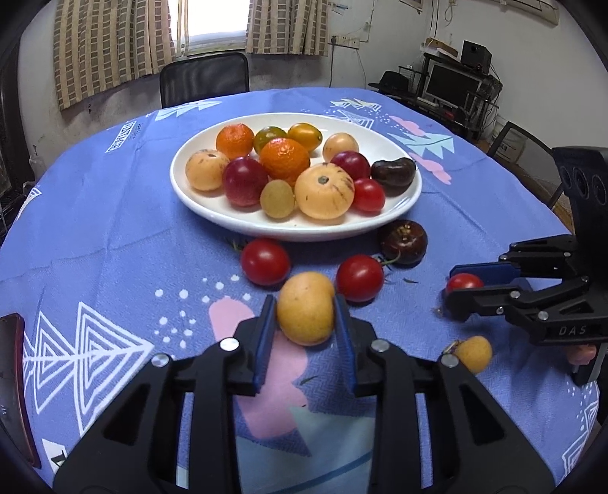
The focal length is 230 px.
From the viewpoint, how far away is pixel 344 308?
105 mm

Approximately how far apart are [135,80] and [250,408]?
4.635 ft

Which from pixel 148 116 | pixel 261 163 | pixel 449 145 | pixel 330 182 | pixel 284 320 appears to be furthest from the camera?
pixel 148 116

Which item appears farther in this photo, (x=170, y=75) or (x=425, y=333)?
(x=170, y=75)

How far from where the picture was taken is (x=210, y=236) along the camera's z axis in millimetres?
175

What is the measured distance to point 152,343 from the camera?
11.2cm

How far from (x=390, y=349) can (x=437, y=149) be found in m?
0.412

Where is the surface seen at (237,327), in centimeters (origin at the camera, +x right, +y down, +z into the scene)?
(-2.9, 3.8, 9.4)

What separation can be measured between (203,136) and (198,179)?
101 mm

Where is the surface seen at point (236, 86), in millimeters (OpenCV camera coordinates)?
(-321, -734, 898)

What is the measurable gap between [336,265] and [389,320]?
0.054 m

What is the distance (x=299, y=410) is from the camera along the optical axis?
98mm

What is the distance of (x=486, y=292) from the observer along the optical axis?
0.362 feet

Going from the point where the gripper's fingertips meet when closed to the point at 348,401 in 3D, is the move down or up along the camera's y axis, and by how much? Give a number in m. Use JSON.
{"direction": "down", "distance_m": 0.051}

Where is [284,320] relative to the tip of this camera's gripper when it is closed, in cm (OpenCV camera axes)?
(-0.9, 0.5, -2.0)

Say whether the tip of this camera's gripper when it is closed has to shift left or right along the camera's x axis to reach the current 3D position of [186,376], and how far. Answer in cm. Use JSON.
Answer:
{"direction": "left", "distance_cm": 4.0}

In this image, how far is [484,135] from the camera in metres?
1.125

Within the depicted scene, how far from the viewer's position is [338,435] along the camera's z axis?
0.287 feet

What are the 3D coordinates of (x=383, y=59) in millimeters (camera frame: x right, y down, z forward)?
(577, -1311, 1222)

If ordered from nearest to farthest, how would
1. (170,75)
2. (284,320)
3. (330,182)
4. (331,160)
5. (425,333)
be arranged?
(284,320), (425,333), (330,182), (331,160), (170,75)

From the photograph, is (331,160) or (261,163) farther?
(331,160)

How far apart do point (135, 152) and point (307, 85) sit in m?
1.308

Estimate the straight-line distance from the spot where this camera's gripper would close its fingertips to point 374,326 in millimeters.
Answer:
49

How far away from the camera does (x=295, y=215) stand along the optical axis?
7.41 inches

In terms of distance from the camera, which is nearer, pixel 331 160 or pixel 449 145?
pixel 331 160

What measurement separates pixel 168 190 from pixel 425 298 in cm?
26.0

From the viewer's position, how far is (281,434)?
87 millimetres
